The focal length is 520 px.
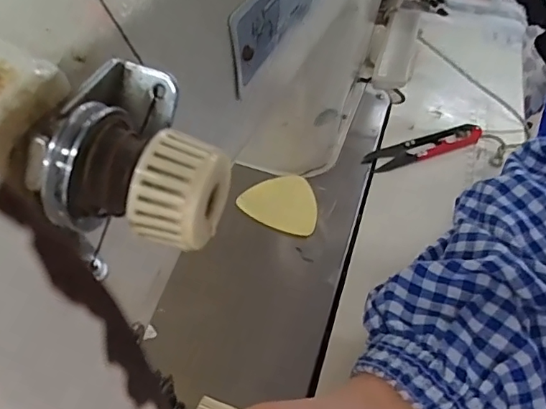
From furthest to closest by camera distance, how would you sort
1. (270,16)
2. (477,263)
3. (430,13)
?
(430,13) > (477,263) > (270,16)

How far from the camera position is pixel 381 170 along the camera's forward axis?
395 mm

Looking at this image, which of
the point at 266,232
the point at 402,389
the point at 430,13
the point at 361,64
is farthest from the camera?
the point at 430,13

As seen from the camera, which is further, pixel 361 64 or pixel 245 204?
pixel 361 64

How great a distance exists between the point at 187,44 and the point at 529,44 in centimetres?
60.0

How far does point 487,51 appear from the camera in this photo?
534 mm

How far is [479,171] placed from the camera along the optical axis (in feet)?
1.33

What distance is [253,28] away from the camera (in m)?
0.13

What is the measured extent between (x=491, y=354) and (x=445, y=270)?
4.4cm

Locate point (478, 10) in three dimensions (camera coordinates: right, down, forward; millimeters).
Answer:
(238, -224, 597)

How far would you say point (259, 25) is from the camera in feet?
0.45

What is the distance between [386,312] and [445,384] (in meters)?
0.04

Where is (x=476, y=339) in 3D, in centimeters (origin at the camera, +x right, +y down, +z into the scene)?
(9.6, 6.3, 24.3)

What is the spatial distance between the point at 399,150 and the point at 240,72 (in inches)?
11.75

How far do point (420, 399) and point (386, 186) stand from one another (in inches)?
7.73

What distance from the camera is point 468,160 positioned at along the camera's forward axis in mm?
413

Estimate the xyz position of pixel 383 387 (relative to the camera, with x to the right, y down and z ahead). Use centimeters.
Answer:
(4.9, 8.0, 22.7)

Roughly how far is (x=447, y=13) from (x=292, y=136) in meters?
0.34

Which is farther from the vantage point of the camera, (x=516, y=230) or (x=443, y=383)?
(x=516, y=230)

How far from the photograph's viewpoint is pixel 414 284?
0.27 m

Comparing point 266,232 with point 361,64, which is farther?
point 361,64

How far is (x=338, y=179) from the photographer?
38.1cm

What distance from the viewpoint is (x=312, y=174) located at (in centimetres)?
37.9
